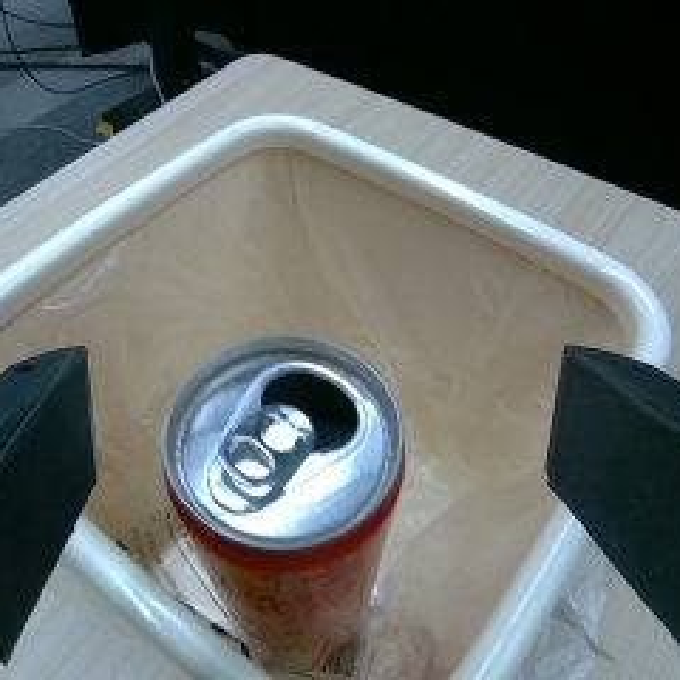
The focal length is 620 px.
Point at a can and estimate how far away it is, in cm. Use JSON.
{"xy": [284, 423], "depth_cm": 14.1}
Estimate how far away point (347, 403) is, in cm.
14.5
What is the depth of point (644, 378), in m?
0.085
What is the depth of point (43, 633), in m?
0.254
